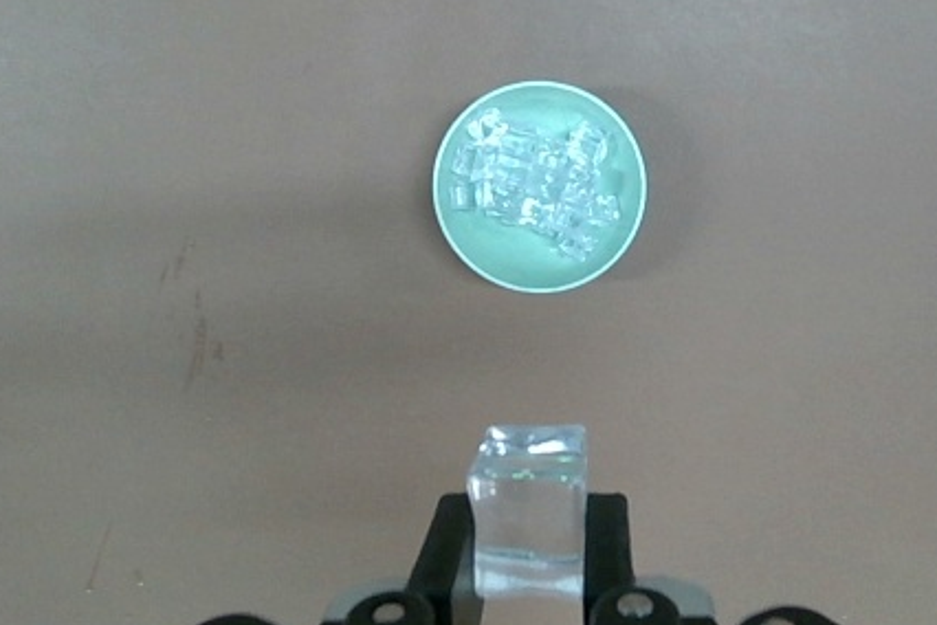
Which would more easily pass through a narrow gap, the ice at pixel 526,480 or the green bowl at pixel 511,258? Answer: The ice
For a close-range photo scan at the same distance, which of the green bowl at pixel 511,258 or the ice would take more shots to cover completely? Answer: The green bowl
